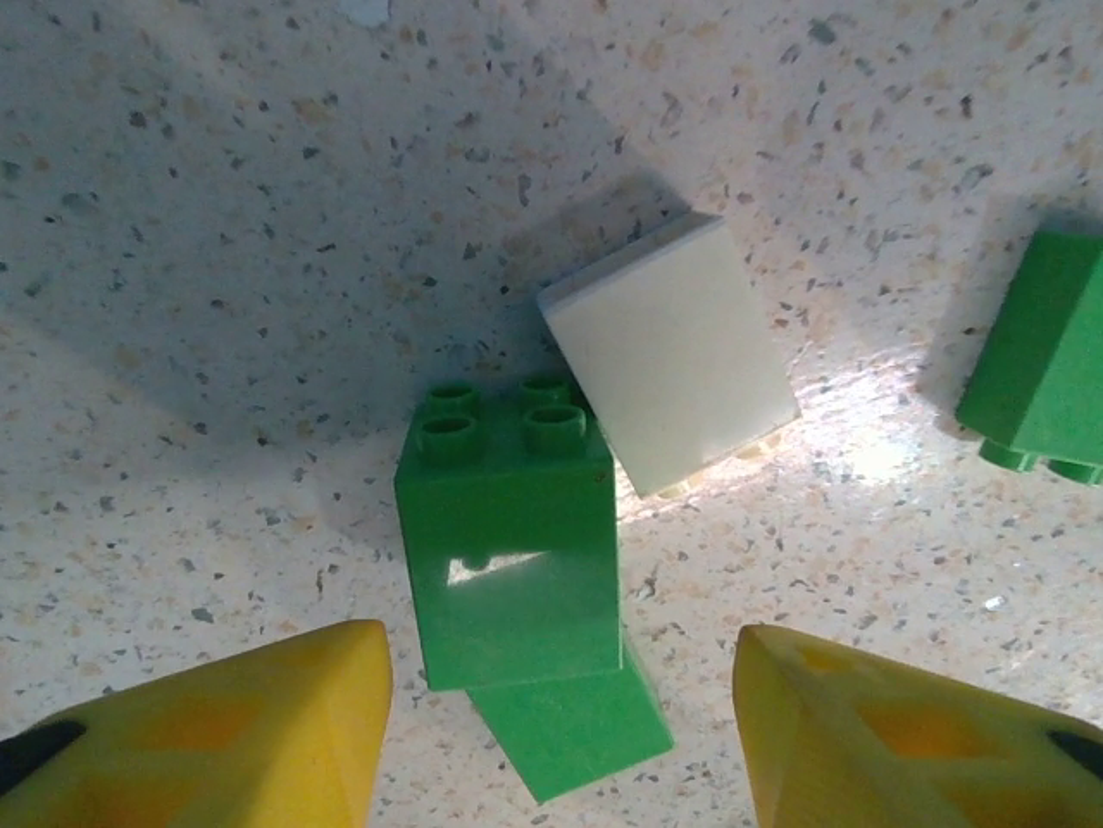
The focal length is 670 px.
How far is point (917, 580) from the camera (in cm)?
14.7
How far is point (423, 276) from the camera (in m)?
0.116
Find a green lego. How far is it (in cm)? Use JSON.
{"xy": [509, 552], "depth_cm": 10.0}
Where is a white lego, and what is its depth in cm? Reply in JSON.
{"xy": [669, 354], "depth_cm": 10.8}
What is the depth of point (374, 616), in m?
0.138
